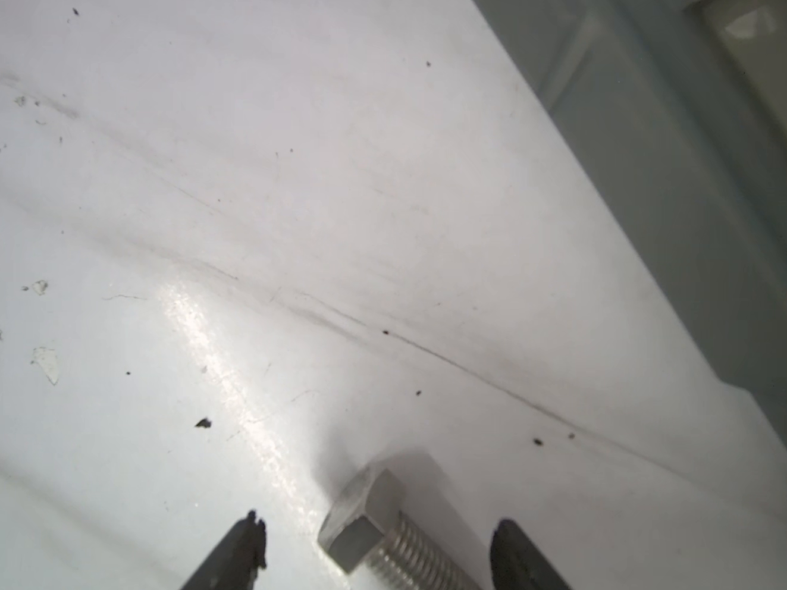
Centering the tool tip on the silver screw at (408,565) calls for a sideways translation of one centimetre right.
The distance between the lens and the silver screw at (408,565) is ten centimetres.
